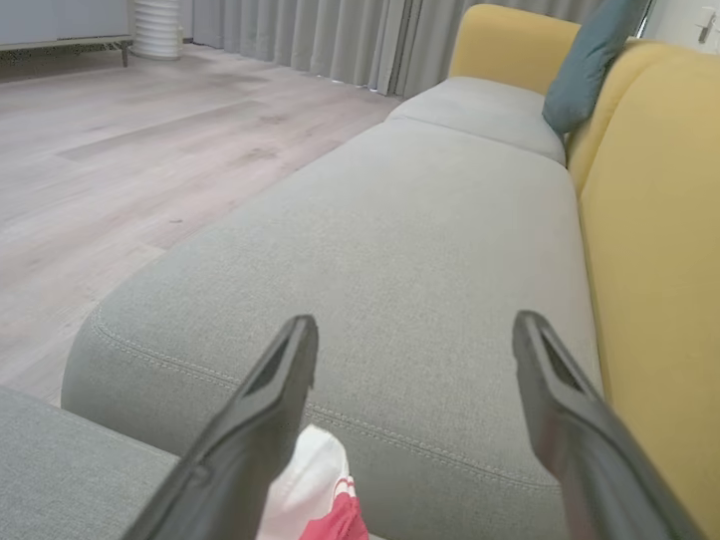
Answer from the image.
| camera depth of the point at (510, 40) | 232 cm. |
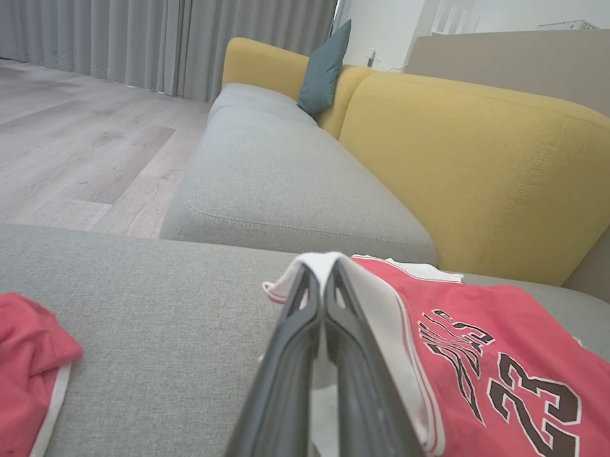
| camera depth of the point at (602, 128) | 53 cm. |
